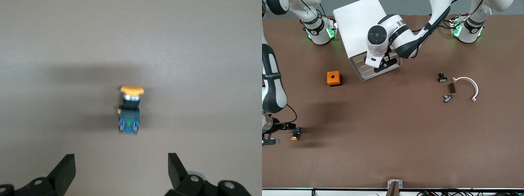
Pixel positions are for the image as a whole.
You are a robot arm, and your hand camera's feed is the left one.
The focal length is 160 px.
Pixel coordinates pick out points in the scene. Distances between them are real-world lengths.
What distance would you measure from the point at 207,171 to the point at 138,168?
0.142 meters

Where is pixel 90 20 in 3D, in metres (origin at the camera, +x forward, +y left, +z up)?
(0.263, 0.069, 0.131)

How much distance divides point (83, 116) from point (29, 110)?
0.324 feet

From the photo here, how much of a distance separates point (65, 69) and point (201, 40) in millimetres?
241

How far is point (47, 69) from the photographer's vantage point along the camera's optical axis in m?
0.277

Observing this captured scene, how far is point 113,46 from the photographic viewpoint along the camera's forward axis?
27.2 cm

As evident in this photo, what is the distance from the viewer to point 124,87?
0.269 meters

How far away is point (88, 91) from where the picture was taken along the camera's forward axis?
0.939ft

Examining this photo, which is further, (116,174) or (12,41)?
(116,174)

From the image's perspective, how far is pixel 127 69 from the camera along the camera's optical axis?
0.280m

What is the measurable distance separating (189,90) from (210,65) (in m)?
0.056

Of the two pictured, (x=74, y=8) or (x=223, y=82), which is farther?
(x=223, y=82)

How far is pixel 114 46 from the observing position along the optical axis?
10.71 inches

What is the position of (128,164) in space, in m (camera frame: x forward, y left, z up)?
(0.316, 0.006, -0.133)

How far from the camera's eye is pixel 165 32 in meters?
0.269

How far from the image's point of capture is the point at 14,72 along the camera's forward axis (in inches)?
10.91

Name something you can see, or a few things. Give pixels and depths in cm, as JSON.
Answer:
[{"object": "button", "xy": [129, 109], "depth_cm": 27.3}]

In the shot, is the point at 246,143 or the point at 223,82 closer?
the point at 223,82
